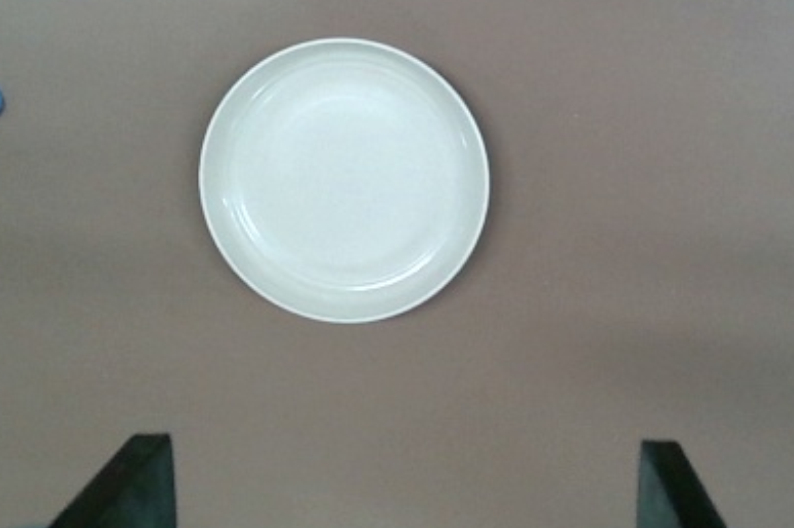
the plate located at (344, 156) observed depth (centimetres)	55.6
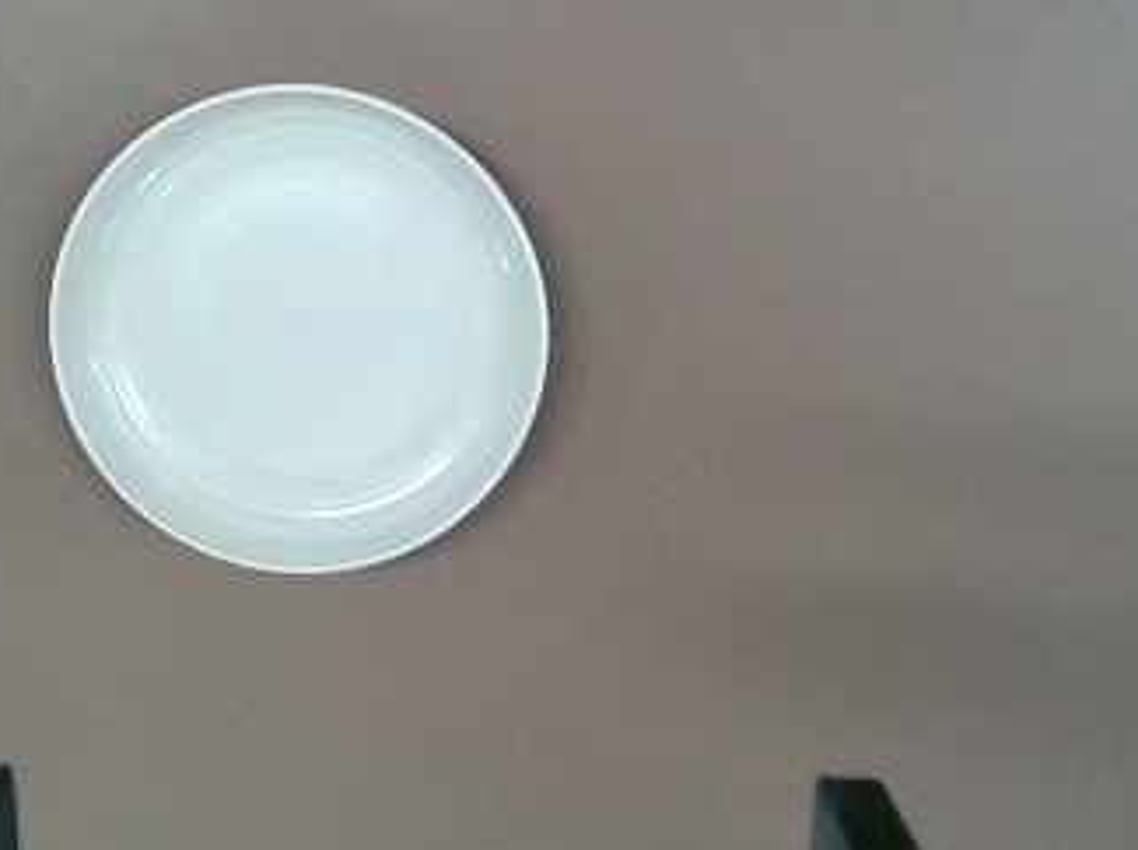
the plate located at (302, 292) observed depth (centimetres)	55.3
